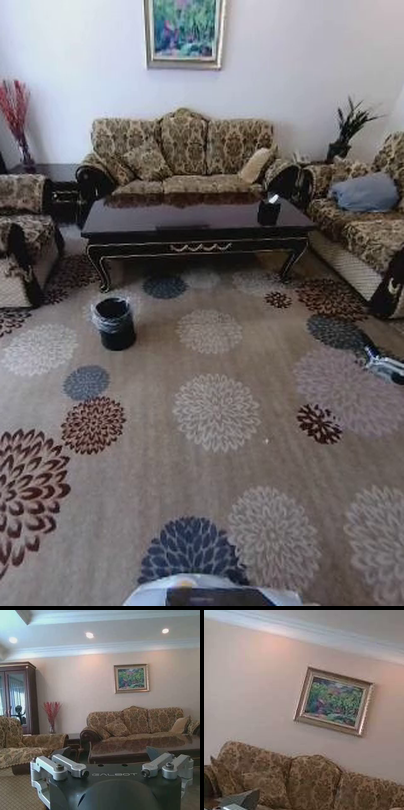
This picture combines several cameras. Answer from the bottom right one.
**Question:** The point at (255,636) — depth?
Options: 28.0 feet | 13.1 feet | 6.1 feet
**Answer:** 13.1 feet

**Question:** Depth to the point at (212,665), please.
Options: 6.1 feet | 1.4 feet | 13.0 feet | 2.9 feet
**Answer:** 13.0 feet

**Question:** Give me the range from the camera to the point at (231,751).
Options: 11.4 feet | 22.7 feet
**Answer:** 11.4 feet

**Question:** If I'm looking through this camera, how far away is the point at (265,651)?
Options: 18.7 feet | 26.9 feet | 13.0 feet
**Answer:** 13.0 feet

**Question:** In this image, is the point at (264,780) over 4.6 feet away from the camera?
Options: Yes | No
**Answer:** Yes

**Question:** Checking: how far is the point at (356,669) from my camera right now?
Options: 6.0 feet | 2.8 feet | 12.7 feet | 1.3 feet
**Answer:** 12.7 feet

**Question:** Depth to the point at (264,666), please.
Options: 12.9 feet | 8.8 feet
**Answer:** 12.9 feet

